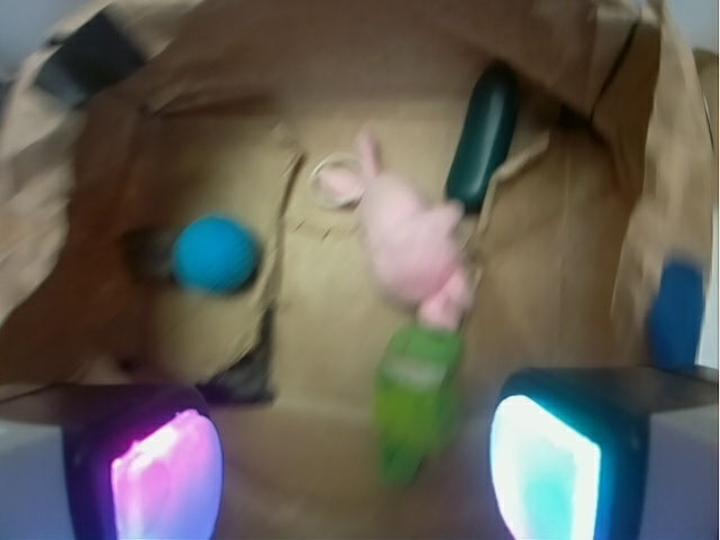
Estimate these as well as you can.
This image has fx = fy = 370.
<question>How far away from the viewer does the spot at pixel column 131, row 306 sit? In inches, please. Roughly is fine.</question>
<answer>8</answer>
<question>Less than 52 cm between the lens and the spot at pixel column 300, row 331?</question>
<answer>yes</answer>
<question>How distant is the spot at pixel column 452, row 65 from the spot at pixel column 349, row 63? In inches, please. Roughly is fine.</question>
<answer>2</answer>
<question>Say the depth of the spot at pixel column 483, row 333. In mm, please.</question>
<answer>197</answer>
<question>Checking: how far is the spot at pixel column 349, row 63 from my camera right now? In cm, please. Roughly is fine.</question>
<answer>19</answer>
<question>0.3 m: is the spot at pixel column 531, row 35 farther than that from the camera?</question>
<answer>no</answer>
